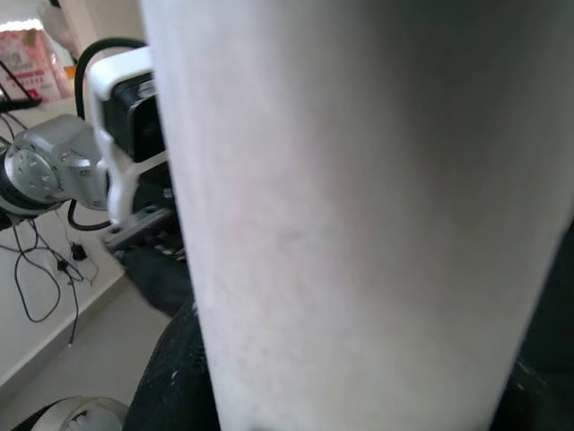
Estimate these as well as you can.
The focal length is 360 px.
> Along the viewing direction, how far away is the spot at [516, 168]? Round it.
The camera is 5 centimetres from the spot at [516, 168].
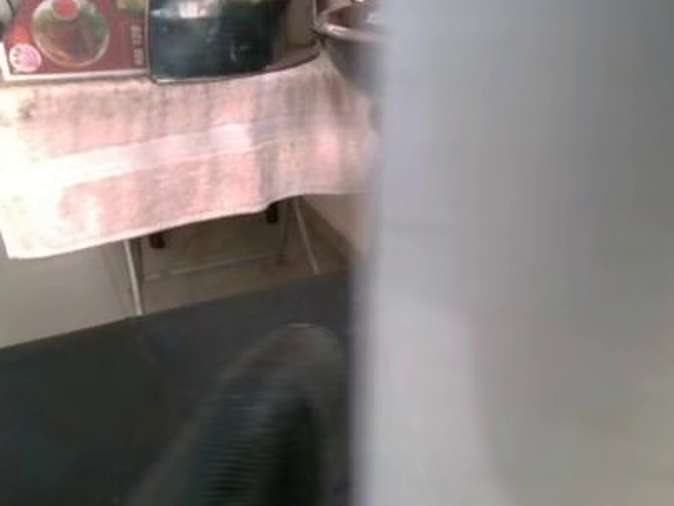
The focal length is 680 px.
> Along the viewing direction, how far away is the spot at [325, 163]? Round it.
The camera is 102 centimetres from the spot at [325, 163].
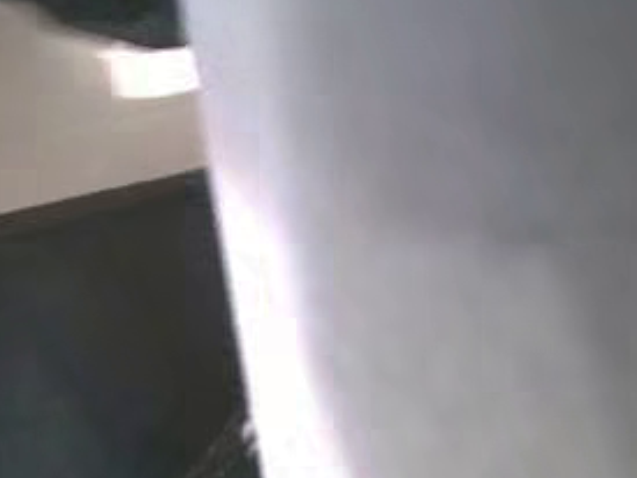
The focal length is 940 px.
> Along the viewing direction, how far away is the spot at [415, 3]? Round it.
The camera is 5 centimetres from the spot at [415, 3].
